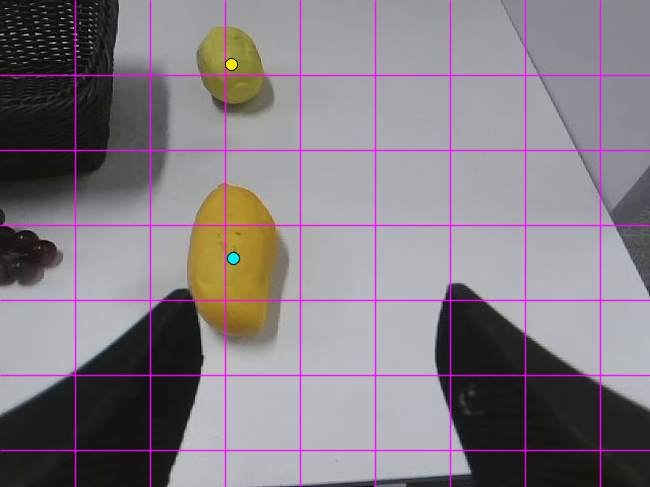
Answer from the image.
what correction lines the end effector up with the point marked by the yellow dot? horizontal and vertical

Correction is 0.072 m to the left and 0.021 m up.

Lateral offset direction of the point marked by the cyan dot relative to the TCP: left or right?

Easy: left.

